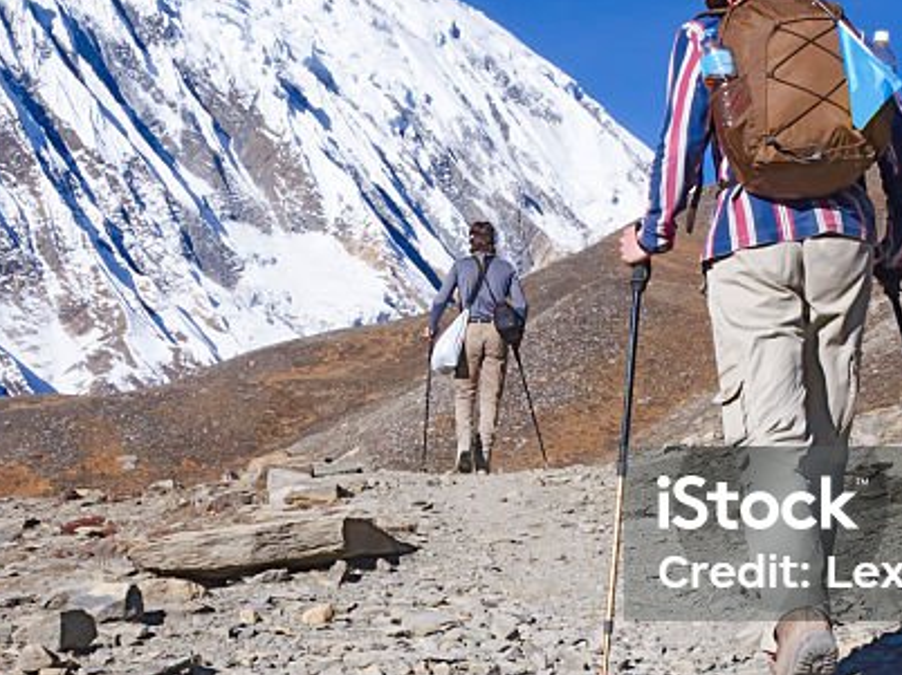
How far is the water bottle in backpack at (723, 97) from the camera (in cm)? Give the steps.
Edges: (716, 44), (730, 134)
Physical span ≈ 34.6 cm
Span in pixels = √((730 − 716)² + (134 − 44)²) = 91 px
Focal length ≈ 1690 px
Depth = focal length × physical span ÷ span in pixels = 1690 × 34.6 ÷ 91 = 642.6 cm
